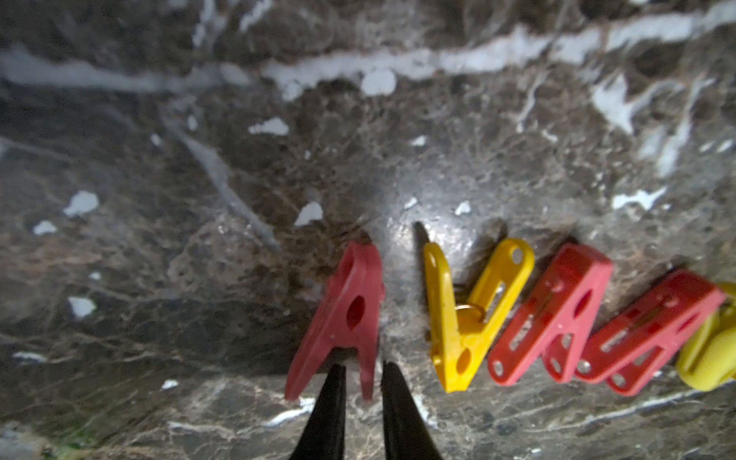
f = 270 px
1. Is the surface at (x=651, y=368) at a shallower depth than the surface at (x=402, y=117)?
nope
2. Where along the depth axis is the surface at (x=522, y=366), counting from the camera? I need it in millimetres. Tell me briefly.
Around 99 millimetres.
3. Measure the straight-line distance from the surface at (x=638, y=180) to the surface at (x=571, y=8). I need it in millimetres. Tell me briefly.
About 57 millimetres.
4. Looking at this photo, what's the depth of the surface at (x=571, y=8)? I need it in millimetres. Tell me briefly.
63 millimetres.
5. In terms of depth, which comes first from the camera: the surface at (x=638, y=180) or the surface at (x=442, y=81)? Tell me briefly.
The surface at (x=442, y=81), it seems.
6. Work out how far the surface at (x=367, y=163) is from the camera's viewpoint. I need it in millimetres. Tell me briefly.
About 70 millimetres from the camera.
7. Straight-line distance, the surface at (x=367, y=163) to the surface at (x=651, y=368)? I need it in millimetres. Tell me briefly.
Roughly 142 millimetres.
